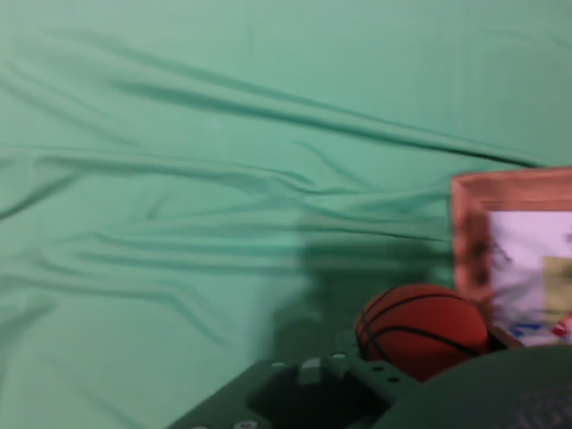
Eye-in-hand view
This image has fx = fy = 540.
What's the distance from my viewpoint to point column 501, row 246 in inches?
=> approx. 15.0 in
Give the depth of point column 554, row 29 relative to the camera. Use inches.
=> approx. 16.7 in
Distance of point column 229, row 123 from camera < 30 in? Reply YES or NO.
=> YES
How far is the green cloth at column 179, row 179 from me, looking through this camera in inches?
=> approx. 16.4 in
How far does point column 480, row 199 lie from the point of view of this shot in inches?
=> approx. 15.5 in
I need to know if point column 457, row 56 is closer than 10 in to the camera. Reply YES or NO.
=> NO
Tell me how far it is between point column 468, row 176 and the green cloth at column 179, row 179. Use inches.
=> approx. 8.6 in
